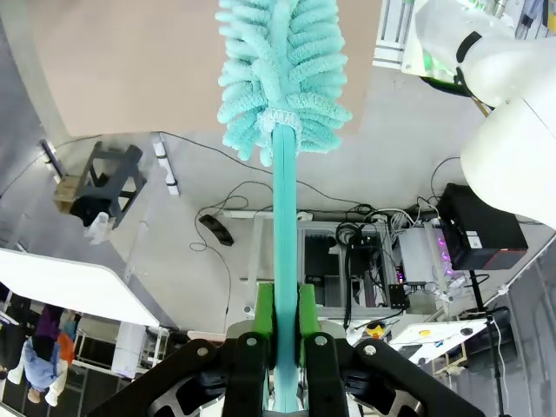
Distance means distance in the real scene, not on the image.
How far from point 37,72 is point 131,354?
4.176m

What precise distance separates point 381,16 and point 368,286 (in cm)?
170.8

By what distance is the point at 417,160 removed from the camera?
5.312 feet

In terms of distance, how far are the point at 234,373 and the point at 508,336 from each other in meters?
2.850

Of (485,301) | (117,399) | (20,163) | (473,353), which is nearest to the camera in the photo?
(117,399)

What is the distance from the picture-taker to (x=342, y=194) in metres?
1.872

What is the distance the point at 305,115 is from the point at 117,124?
54.4 cm

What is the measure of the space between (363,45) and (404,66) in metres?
0.187

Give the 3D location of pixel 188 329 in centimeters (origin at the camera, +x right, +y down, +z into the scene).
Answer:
(-137.3, 170.3, 429.9)

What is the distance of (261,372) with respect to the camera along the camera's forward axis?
0.088 m

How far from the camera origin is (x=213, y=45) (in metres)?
0.430

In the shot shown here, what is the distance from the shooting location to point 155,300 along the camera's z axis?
3.481 metres

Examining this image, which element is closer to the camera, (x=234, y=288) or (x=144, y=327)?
(x=234, y=288)

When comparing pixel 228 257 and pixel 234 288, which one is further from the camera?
pixel 234 288

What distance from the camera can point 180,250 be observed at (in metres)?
2.543

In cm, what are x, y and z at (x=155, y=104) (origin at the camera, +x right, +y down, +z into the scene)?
(-22.6, -19.7, 51.5)

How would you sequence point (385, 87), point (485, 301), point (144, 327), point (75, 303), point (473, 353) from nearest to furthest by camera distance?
point (385, 87), point (75, 303), point (473, 353), point (485, 301), point (144, 327)

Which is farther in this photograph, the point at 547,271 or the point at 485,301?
the point at 485,301

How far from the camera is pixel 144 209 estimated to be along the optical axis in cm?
214.8

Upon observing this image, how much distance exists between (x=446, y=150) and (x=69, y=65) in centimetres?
171.1

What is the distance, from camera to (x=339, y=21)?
1.295 ft

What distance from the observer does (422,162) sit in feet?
5.350

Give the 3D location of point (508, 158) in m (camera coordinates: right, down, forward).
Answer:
(0.241, -0.059, 0.270)
